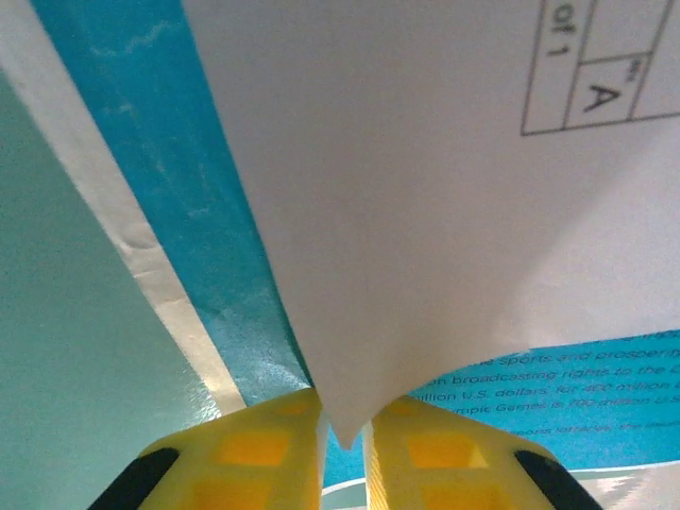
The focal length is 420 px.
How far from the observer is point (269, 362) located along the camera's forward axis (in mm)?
87

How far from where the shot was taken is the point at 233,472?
5.8cm

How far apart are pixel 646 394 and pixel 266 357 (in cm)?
9.0

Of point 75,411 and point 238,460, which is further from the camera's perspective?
point 75,411

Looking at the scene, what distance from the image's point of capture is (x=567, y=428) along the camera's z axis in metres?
0.107

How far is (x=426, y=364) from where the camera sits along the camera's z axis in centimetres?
8.7

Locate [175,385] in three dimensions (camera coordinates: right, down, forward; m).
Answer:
(-0.034, 0.028, 0.088)

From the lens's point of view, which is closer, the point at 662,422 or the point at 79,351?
the point at 79,351

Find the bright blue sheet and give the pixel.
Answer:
(181,159)

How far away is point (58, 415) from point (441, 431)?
3.30 inches

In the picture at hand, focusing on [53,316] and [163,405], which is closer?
[53,316]

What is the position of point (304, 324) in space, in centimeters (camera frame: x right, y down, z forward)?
(-0.6, 1.3, 8.0)

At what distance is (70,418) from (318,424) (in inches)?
2.40

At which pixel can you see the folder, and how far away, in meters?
(53,319), 0.071 meters

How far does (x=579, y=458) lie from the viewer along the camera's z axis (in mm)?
119

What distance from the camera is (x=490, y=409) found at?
98 mm

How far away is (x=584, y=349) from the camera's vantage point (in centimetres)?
8.6

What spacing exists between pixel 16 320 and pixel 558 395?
0.112 meters

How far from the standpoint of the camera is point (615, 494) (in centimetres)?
14.1
